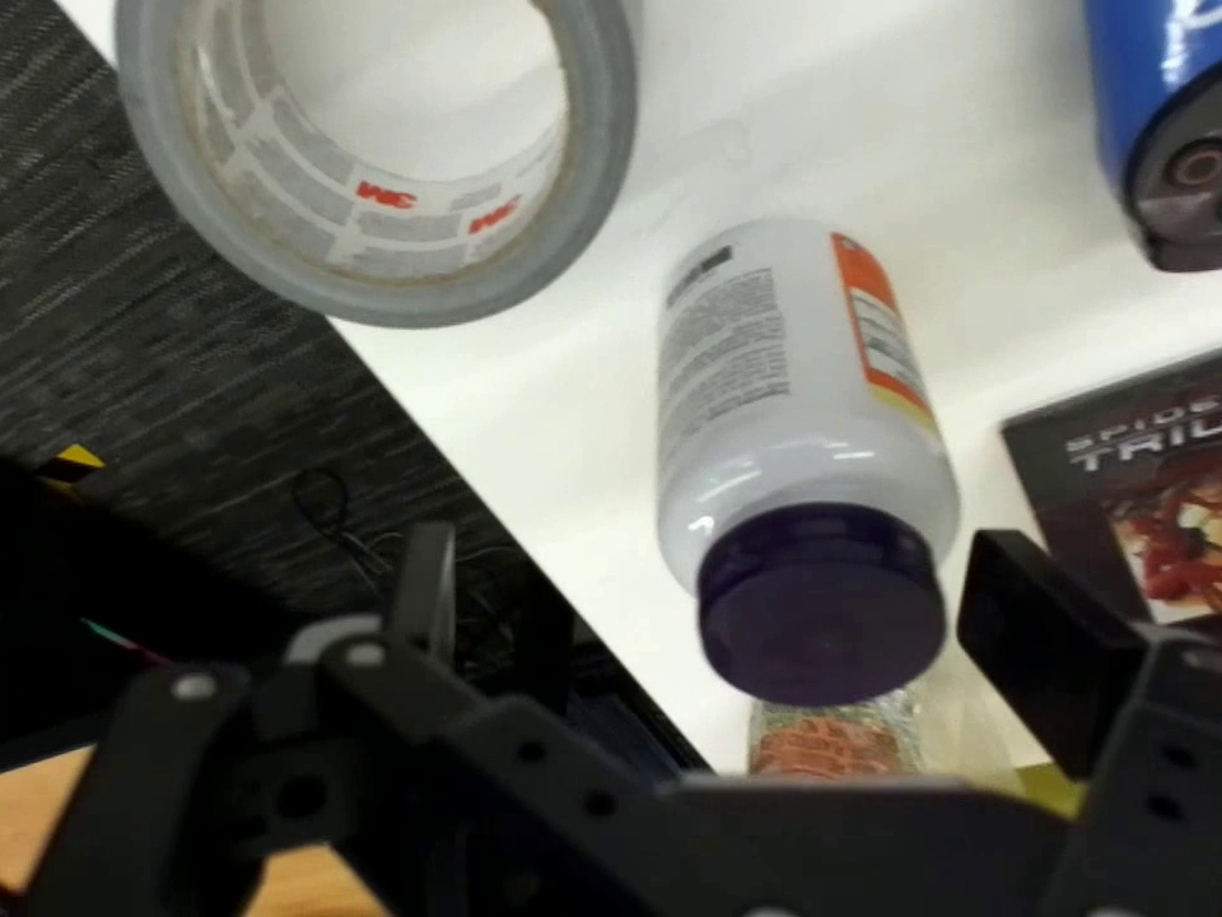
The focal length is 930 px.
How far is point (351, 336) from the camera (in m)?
0.282
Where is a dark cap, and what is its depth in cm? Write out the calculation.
Location: (820, 609)
Edge pixels: (699, 619), (940, 589)
Span in pixels = sqrt((940 - 699)^2 + (619 - 589)^2) = 243 px
Physical span ≈ 4.4 cm
Distance from the camera = focal length * physical span / span in pixels = 930 * 4.4 / 243 = 16.8 cm
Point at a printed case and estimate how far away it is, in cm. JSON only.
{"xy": [1200, 524], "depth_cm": 23.5}
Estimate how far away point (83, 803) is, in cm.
8.8
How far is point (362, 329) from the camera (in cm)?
27.9
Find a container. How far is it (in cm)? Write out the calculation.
Location: (798, 371)
Edge pixels: (657, 473), (947, 454)
Span in pixels = sqrt((947 - 657)^2 + (473 - 454)^2) = 291 px
Physical span ≈ 5.7 cm
Distance from the camera = focal length * physical span / span in pixels = 930 * 5.7 / 291 = 18.2 cm
